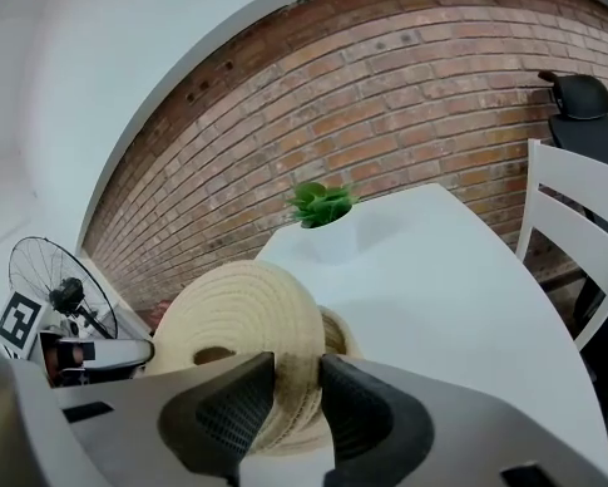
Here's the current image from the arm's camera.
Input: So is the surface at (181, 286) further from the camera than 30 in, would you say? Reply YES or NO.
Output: YES
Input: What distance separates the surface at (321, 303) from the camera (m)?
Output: 0.307 m
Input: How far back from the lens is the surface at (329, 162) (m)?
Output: 0.628 m
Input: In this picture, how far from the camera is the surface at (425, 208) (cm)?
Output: 42.5 cm
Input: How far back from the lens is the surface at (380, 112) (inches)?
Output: 20.4 in
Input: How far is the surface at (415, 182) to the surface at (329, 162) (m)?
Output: 0.302 m
